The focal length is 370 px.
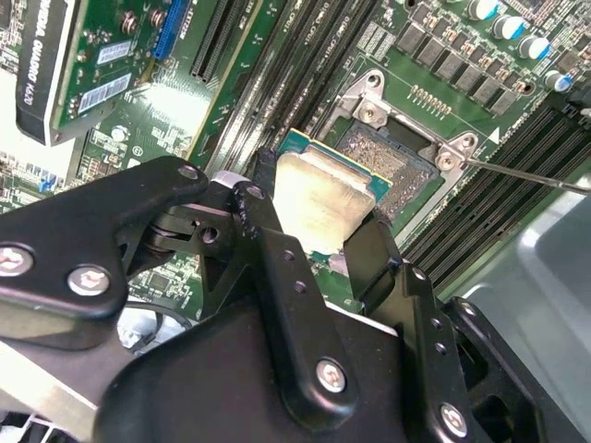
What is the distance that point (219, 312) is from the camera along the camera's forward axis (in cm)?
7.4

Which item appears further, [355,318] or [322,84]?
[322,84]

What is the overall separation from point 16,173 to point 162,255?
15.2 centimetres

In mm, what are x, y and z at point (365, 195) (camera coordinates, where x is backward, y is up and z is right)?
(-143, 10, 28)

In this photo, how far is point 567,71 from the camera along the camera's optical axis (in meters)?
0.156

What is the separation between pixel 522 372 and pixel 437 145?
0.109m

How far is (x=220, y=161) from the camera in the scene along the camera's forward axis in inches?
7.24

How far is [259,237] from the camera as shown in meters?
0.089

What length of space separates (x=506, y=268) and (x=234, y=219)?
0.170 m

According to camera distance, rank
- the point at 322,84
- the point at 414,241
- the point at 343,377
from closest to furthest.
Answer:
the point at 343,377
the point at 322,84
the point at 414,241

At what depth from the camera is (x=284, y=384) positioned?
2.40 inches

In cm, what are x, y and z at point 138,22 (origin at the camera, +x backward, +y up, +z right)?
(-12.0, 6.5, -5.1)

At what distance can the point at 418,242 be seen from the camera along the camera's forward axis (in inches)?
8.15

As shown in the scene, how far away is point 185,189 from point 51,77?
0.048m

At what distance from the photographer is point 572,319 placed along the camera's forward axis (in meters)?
0.161

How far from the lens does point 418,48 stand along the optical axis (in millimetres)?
154

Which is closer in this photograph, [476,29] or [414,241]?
[476,29]

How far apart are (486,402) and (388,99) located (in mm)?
126

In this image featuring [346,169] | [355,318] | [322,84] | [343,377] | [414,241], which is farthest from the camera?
[414,241]

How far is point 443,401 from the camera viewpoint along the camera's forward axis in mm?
70

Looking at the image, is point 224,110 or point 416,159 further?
point 416,159

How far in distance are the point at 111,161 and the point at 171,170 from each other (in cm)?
10.8

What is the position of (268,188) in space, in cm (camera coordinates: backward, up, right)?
(-12.3, 1.0, -0.8)
